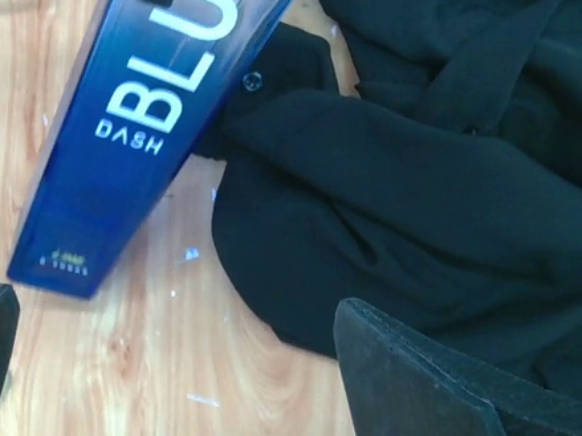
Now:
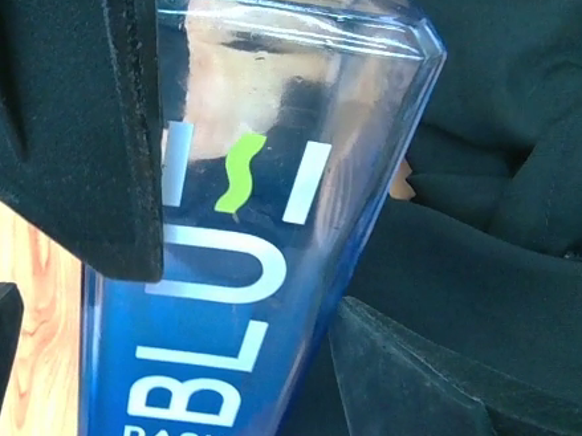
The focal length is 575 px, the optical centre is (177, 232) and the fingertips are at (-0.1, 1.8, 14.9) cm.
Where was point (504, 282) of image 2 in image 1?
[416, 152]
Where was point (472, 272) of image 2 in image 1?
[395, 146]
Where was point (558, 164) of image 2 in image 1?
[461, 73]
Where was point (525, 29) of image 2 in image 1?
out of view
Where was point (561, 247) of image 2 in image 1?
[457, 131]
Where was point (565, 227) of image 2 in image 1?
[461, 116]
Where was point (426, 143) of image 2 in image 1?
[372, 56]
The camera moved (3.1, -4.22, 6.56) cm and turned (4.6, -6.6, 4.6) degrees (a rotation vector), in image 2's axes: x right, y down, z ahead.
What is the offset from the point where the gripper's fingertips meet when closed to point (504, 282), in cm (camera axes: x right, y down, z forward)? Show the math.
Same point in image 1: (416, 152)
Lens distortion: small
Corrected for the turn = (416, 152) rotated by (-4.6, 6.6, -4.6) degrees = (489, 173)
Disparity in y = 173 - 282 = -109 px
Pixels from centre = 173 - 232 = -59 px
Depth = (focal length * move down - pixels from centre * move ahead) / disparity = (575 * (-4.22) - (-59) * 6.56) / (-109) = (-2426.5 - (-387.04)) / (-109) = -2039.46 / (-109) = 18.7 cm
Right of the camera ~ 10.8 cm
Down from the camera ~ 1.7 cm
From the fingertips = (right, down, depth) - fingertips = (10.8, 1.7, 18.7) - (-0.1, 1.8, 14.9) = (10.9, -0.1, 3.8) cm
Between the fingers? no
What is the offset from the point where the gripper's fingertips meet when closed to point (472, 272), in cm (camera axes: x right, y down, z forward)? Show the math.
Same point in image 1: (395, 146)
Lens distortion: small
Corrected for the turn = (395, 146) rotated by (-4.6, 6.6, -4.6) degrees = (466, 169)
Disparity in y = 169 - 272 = -103 px
Pixels from centre = 169 - 232 = -63 px
Depth = (focal length * move down - pixels from centre * move ahead) / disparity = (575 * (-4.22) - (-63) * 6.56) / (-103) = (-2426.5 - (-413.28)) / (-103) = -2013.22 / (-103) = 19.5 cm
Right of the camera = (x - centre x) * depth / focal length = (472 - 177) * 19.5 / 575 = 10.0 cm
Down from the camera = (y - centre y) * depth / focal length = (272 - 232) * 19.5 / 575 = 1.4 cm
From the fingertips = (right, down, depth) - fingertips = (10.0, 1.4, 19.5) - (-0.1, 1.8, 14.9) = (10.1, -0.4, 4.6) cm
Between the fingers? no
